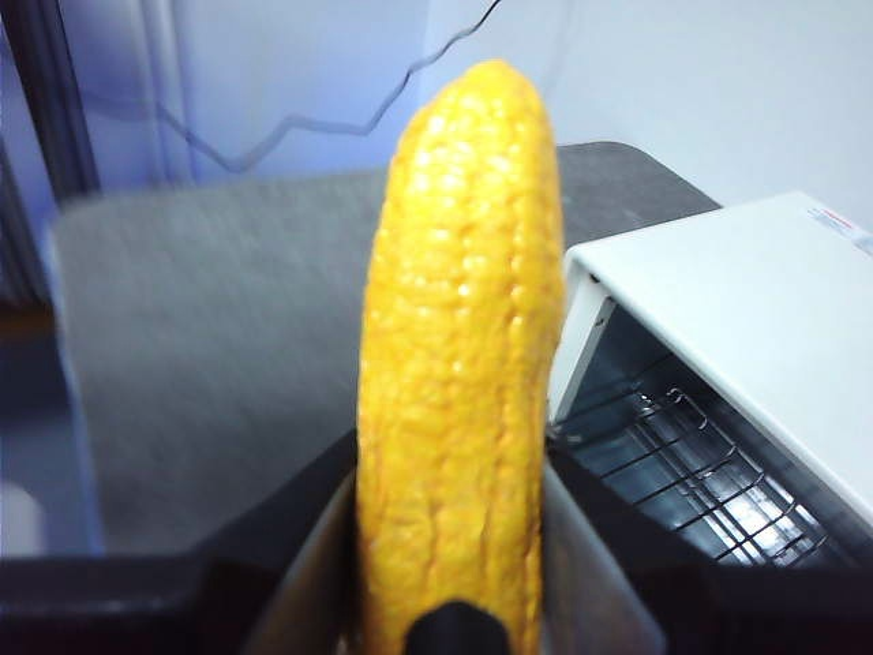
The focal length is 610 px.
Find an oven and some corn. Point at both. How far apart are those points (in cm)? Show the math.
Oven: at (763, 329), depth: about 29.5 cm
Corn: at (461, 367), depth: about 9.1 cm
Difference across the image: about 14.9 cm
Depth difference = 29.5 - 9.1 = 20.4 cm
Straight-line distance = sqrt(difference across the image^2 + depth difference^2) = sqrt(14.9^2 + 20.4^2) = 25.3 cm
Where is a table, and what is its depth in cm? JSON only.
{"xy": [206, 356], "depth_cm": 49.4}
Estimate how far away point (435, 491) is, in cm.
9.1
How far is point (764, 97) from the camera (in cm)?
67.1
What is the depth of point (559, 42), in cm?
87.9
